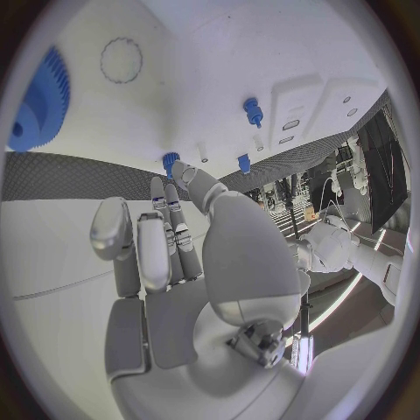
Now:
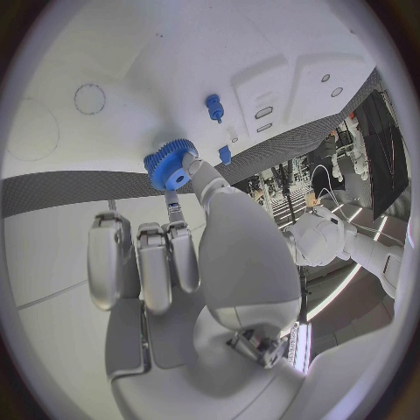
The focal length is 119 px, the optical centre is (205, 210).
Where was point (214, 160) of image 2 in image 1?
[231, 168]
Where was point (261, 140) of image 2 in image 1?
[279, 151]
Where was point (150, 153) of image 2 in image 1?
[171, 151]
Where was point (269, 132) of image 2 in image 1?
[289, 145]
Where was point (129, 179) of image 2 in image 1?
[140, 179]
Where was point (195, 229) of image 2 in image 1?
[195, 238]
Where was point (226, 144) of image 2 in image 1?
[246, 153]
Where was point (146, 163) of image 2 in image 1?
[166, 161]
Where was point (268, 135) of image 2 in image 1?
[286, 147]
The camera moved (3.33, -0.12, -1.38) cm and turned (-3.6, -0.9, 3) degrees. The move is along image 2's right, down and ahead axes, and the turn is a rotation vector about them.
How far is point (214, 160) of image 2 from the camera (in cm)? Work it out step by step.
In image 1: (231, 168)
Lens distortion: too large to triangulate
Depth ≈ 25.1 cm
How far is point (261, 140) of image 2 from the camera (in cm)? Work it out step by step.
In image 1: (279, 151)
Lens distortion: too large to triangulate
Depth ≈ 21.3 cm
